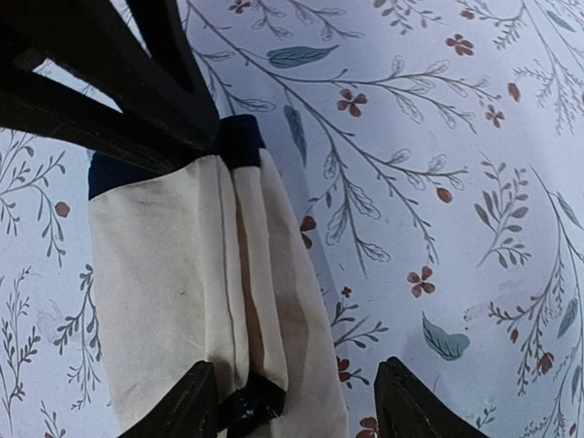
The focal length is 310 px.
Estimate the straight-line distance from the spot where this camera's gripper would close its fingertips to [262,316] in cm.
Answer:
2.4

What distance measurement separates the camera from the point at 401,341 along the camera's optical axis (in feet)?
0.373

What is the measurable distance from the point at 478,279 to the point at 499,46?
0.136 m

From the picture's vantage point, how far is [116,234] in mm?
100

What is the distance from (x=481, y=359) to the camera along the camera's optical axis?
0.362ft

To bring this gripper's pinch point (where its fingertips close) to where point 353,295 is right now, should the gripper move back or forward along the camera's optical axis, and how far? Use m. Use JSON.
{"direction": "forward", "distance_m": 0.024}

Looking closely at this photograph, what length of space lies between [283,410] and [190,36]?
0.178m

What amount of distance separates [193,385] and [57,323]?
0.323 feet

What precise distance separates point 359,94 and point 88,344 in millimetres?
173

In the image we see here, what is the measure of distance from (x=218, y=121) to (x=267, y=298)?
0.058 metres

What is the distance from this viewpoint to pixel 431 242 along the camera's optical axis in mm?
120

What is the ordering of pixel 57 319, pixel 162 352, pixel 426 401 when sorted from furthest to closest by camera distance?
1. pixel 57 319
2. pixel 162 352
3. pixel 426 401

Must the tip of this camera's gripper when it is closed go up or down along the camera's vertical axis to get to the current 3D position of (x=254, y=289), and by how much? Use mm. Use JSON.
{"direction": "up", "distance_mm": 29}

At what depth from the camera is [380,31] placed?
138mm

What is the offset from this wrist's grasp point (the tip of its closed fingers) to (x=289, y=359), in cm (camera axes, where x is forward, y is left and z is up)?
(0.6, 0.3, 0.3)

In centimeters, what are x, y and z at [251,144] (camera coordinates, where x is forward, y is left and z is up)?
(10.6, 1.5, 2.5)

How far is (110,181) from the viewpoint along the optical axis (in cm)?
10.3

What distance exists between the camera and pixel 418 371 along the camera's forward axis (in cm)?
11.1

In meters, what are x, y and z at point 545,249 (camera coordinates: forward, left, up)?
(0.117, -0.123, -0.016)

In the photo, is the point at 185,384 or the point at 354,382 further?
the point at 354,382

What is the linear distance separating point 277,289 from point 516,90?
162 millimetres

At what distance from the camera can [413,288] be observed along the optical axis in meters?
0.117

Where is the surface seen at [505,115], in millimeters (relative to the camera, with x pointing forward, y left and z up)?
(129, -109, 52)

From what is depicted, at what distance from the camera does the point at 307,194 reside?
12.5cm

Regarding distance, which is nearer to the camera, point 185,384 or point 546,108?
point 185,384

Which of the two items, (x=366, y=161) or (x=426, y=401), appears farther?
(x=366, y=161)

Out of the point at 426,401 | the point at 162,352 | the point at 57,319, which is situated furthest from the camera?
the point at 57,319
